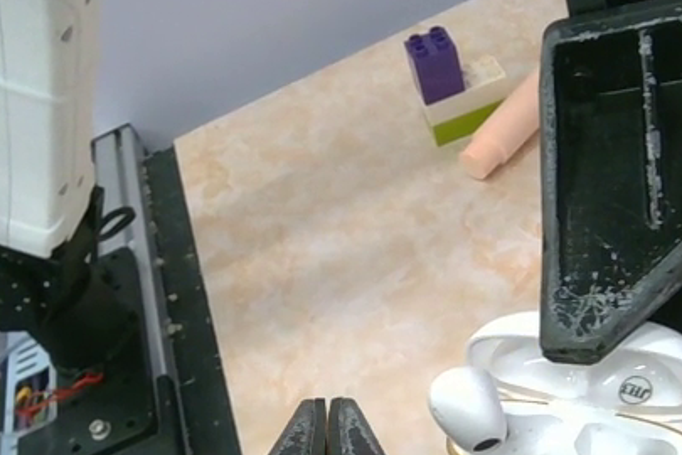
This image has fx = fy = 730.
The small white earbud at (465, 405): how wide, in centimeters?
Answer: 1.4 cm
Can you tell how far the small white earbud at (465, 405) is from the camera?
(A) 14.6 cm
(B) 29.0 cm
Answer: (A) 14.6 cm
